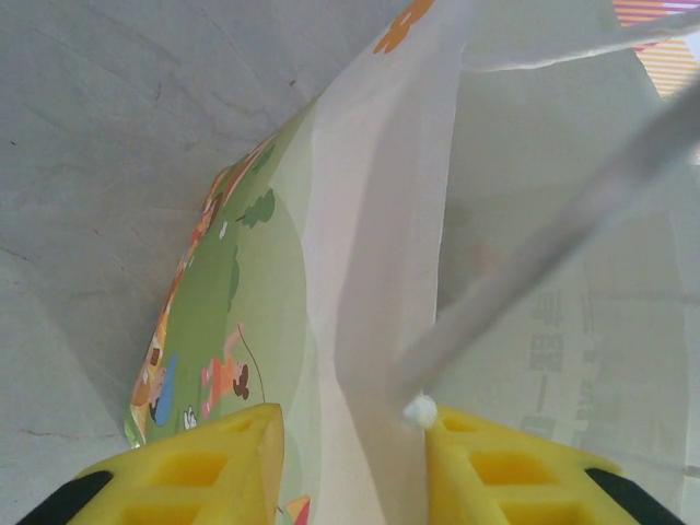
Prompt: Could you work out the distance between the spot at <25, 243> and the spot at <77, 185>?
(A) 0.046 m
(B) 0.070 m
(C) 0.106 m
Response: A

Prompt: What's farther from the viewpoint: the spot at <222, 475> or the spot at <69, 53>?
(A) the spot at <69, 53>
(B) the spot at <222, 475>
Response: A

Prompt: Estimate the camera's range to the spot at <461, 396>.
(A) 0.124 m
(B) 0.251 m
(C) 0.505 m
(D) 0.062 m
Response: B

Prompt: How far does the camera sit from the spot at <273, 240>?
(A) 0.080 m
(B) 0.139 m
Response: B

